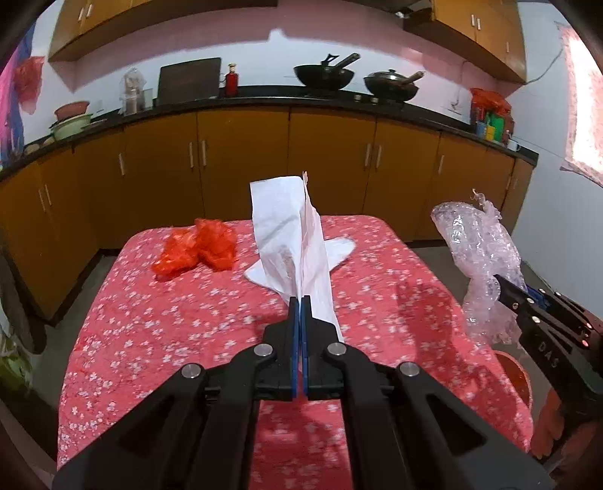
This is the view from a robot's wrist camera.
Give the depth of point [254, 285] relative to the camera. 30.9 cm
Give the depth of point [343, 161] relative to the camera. 96.3 cm
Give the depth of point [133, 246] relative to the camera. 35.2 cm
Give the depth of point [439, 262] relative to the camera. 121.1 cm
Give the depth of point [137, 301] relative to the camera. 25.8 cm
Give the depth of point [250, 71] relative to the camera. 110.2 cm
